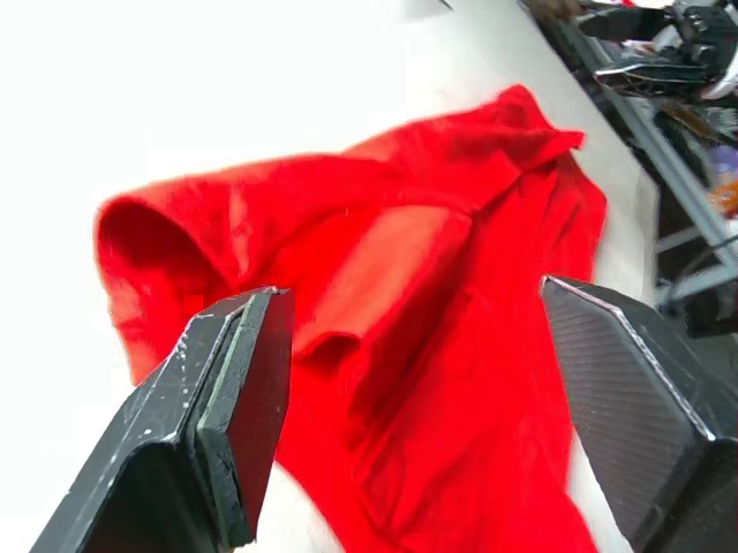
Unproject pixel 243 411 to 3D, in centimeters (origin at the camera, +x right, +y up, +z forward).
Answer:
(-1.8, -2.0, 6.4)

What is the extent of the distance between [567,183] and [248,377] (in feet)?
1.408

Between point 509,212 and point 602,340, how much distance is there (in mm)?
288

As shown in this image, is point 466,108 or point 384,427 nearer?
point 384,427

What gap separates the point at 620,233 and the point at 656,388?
45.5 cm

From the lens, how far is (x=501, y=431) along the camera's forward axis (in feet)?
0.712

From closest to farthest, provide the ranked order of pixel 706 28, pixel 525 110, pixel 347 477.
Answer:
pixel 347 477
pixel 706 28
pixel 525 110

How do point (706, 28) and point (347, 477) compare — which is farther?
point (706, 28)

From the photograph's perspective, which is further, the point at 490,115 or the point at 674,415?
the point at 490,115

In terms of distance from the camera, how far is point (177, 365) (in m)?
0.065

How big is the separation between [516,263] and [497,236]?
0.023 metres

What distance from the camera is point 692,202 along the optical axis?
813 mm

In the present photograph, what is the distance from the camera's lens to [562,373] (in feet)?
0.317

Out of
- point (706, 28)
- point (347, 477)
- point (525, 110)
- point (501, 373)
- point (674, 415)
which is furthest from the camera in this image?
point (525, 110)

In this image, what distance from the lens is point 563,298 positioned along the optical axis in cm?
9.4

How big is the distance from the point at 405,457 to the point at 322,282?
0.080 meters

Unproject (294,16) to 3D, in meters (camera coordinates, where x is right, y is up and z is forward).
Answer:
(-0.053, 0.185, 0.325)

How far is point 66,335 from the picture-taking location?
0.141 meters

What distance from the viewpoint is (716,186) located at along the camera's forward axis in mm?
822

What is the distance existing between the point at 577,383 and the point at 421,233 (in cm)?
13.8

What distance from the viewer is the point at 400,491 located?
176 millimetres

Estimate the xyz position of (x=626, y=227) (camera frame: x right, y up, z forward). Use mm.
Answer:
(273, 47, 474)

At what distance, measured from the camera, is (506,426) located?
0.220 metres
